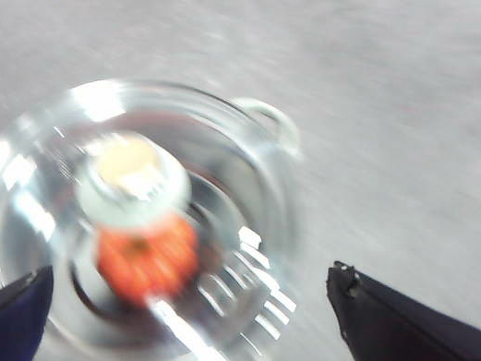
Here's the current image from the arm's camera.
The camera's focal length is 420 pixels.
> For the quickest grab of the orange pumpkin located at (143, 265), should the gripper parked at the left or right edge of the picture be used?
left
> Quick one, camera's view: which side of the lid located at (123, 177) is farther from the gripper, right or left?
left
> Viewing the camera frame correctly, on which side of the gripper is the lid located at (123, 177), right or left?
left
